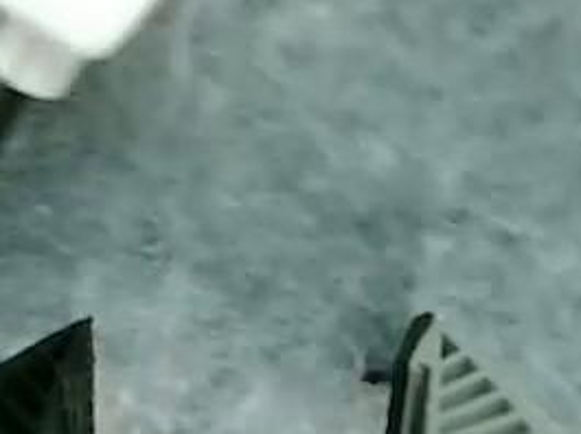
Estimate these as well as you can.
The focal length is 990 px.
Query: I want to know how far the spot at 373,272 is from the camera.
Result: 4.9 in
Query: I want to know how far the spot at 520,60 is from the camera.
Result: 4.7 in
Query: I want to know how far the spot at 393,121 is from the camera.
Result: 4.7 in
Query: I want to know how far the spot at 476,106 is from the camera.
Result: 4.8 in
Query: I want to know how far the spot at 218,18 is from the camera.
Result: 4.6 in
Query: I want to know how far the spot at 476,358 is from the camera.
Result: 4.4 in
